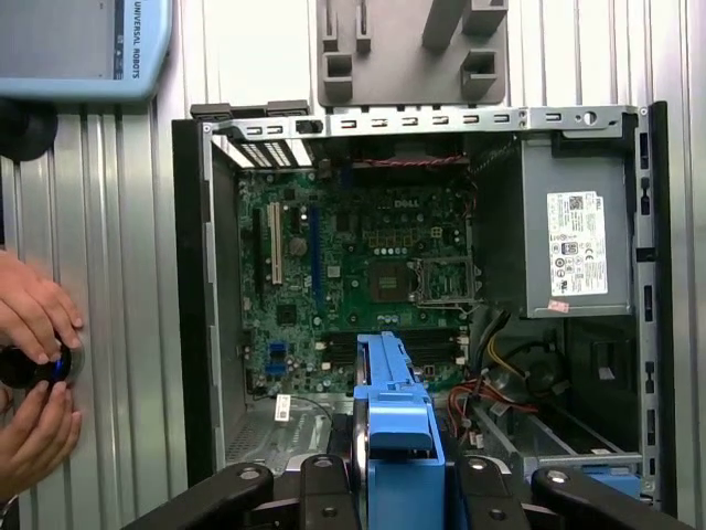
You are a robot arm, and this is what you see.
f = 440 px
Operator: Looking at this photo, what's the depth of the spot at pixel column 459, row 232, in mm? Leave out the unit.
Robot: 469
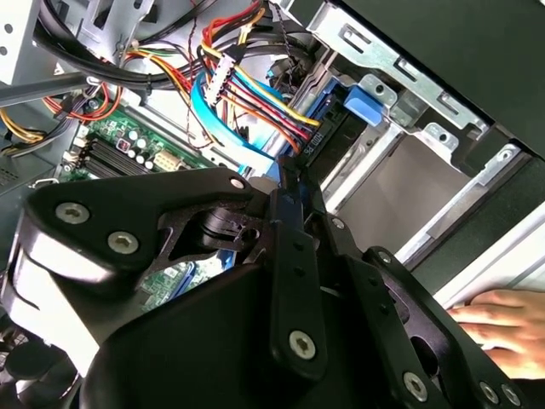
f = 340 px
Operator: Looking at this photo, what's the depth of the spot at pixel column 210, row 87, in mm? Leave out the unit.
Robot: 134
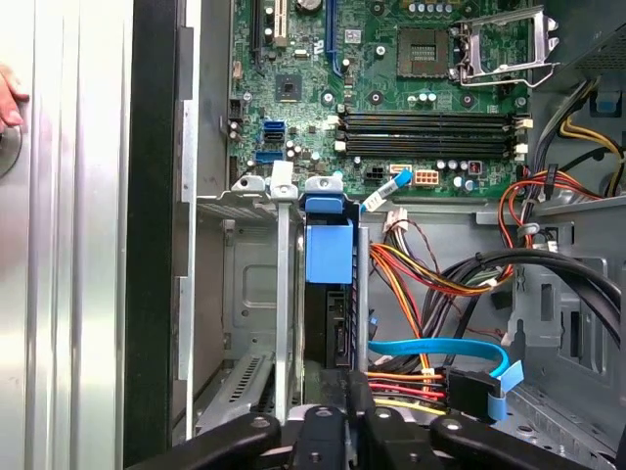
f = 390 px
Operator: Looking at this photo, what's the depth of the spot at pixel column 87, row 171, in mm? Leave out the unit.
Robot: 339
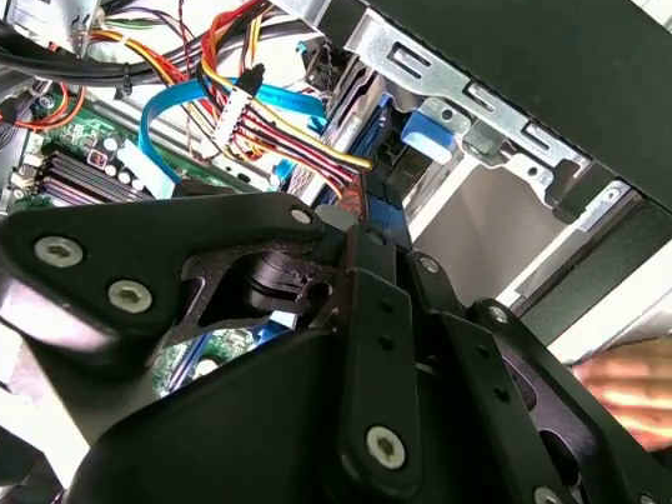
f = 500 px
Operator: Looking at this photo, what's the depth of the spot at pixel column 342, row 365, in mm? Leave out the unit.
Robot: 78
